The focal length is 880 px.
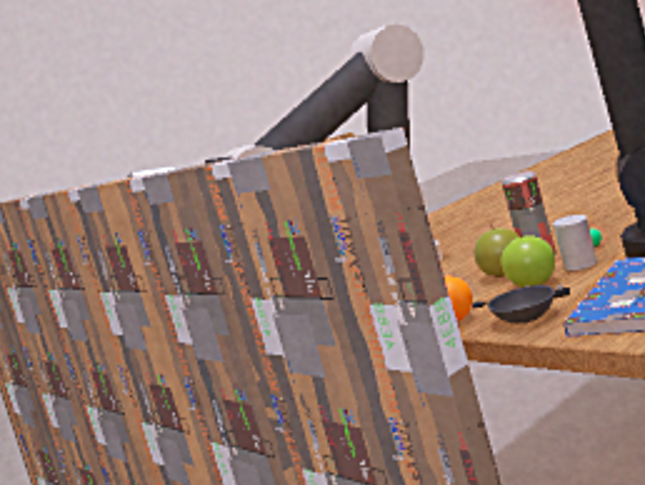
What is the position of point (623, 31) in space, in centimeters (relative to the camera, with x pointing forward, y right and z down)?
(109.7, 39.3, -27.4)

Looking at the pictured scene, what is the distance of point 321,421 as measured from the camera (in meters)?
0.713

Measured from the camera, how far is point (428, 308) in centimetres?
56.6

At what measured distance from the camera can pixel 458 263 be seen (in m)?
1.445

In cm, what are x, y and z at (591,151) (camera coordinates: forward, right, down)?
(211.2, 66.3, -22.4)

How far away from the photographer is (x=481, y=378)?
279.5 centimetres

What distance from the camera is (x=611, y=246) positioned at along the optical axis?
1283 mm

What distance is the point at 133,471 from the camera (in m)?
1.068

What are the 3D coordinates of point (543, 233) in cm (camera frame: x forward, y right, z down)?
(129.2, 33.0, -1.3)

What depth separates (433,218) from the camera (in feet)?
6.123

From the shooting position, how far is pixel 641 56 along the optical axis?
1106 millimetres

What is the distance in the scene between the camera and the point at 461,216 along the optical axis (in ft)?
5.933
